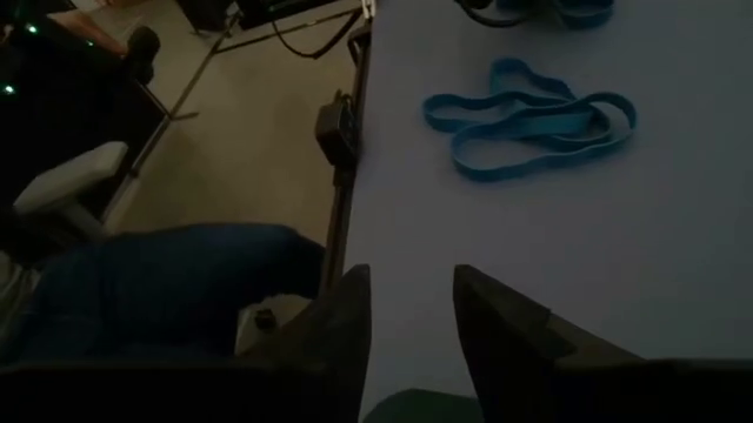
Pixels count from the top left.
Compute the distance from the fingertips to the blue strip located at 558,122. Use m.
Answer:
0.272
